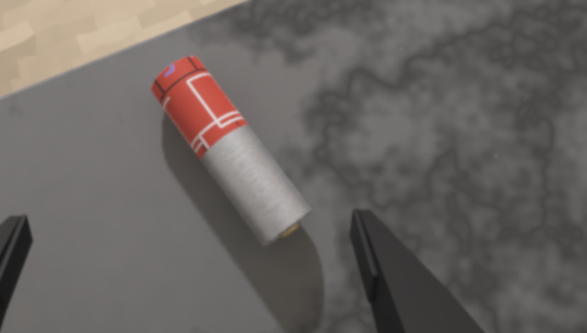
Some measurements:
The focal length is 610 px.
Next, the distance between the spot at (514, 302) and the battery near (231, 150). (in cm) 11.1 centimeters
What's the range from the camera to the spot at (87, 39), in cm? 111.5 centimeters
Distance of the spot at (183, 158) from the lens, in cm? 22.6 centimeters
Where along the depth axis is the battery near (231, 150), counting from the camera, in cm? 20.5 centimeters
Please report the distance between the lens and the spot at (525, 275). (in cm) 22.1 centimeters
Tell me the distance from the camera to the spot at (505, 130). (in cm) 23.0 centimeters
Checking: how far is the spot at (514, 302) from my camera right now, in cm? 22.0 centimeters
